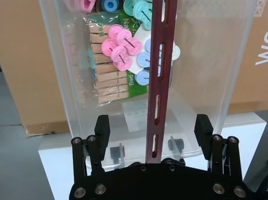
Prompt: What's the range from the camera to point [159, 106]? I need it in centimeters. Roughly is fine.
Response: 20

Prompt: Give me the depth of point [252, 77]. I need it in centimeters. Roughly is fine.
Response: 42

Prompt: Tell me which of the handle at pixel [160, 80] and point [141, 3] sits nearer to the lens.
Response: handle at pixel [160, 80]

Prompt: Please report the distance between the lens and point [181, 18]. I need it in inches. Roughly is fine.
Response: 13

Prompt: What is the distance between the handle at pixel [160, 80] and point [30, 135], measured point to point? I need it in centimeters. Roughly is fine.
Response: 33

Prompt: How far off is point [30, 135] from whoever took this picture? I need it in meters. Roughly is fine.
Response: 0.40

